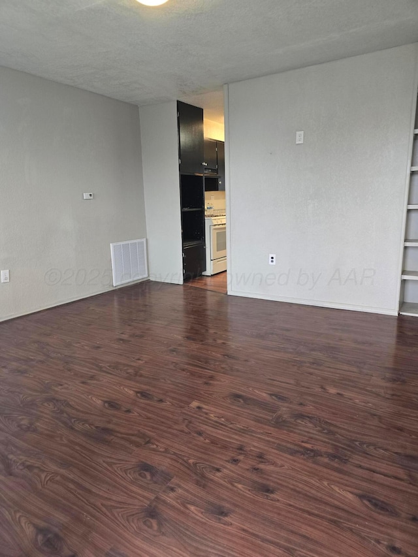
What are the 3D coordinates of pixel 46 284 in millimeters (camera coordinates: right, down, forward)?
(-1785, 65, 4012)

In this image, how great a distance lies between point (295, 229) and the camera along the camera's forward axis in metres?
3.92

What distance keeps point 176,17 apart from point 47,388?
2.63 metres

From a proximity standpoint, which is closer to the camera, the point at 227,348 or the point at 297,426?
the point at 297,426

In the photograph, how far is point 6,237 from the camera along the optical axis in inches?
140

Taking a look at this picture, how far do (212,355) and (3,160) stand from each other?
8.91 feet

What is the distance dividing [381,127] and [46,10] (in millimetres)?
2821

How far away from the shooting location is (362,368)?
2.48 metres

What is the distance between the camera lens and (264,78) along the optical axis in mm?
3803

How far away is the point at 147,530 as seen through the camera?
1301 mm

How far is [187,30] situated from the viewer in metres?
2.71

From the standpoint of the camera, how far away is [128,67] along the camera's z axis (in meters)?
3.45

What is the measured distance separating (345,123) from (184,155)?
7.14 ft

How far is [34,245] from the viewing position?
3834 millimetres

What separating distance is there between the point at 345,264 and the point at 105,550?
321cm

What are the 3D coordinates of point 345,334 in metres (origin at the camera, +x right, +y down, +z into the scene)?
(1.17, 0.48, 3.12)

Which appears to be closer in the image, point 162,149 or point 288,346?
point 288,346

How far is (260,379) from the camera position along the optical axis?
2365mm

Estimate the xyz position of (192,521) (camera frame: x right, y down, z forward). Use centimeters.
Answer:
(-6, 89, 133)

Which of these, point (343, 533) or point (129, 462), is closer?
point (343, 533)

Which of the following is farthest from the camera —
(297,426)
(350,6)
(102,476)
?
(350,6)

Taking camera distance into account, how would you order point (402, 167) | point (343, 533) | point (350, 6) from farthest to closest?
point (402, 167), point (350, 6), point (343, 533)

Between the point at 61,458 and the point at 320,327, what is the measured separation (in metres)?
2.37
